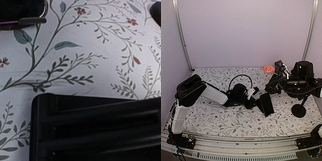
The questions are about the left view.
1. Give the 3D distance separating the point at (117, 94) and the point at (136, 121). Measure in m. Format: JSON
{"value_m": 0.063}
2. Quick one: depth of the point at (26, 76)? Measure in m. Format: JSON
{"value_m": 0.137}
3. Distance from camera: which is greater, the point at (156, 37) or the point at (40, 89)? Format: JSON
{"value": "point at (156, 37)"}
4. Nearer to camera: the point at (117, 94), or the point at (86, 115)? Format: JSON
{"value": "point at (86, 115)"}
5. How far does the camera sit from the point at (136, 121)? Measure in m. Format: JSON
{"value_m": 0.090}
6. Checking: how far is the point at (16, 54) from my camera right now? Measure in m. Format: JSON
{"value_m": 0.147}
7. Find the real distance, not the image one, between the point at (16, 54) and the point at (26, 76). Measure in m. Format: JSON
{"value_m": 0.025}
